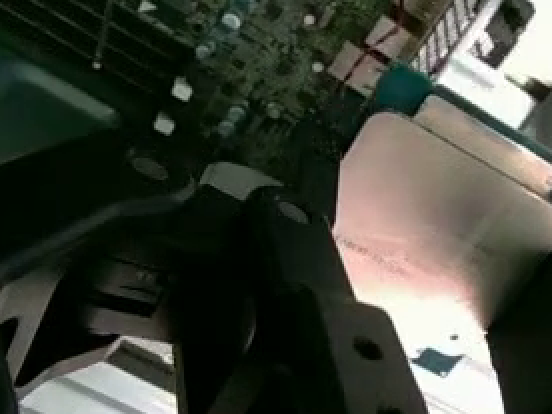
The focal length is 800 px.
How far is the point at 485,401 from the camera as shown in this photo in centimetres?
49.1

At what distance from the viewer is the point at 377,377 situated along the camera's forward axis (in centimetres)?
8.0

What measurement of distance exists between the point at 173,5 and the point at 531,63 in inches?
6.76

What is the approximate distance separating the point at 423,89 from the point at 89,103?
292 mm

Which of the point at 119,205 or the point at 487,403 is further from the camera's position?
the point at 487,403

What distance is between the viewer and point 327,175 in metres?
0.129

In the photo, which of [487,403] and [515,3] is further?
[487,403]

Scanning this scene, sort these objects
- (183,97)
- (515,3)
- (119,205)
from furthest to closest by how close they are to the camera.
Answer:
(183,97) > (515,3) > (119,205)

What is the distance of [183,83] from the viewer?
0.377m

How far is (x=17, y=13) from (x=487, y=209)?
0.304 metres

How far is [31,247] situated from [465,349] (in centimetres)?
9.3

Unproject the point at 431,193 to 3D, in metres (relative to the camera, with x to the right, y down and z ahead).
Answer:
(0.027, -0.002, 0.138)

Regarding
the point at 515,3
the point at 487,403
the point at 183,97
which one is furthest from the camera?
the point at 487,403

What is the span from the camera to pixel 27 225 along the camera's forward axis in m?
0.091

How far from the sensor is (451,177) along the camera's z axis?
0.136 meters

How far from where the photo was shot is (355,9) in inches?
14.19

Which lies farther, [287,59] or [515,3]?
[287,59]

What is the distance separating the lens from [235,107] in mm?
386

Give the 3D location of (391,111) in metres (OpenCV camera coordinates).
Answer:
(0.019, -0.016, 0.132)

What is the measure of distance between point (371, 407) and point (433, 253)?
0.071 meters

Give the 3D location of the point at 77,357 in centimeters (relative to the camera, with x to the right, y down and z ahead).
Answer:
(-2.5, 2.0, 10.5)

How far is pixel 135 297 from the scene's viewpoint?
106 mm
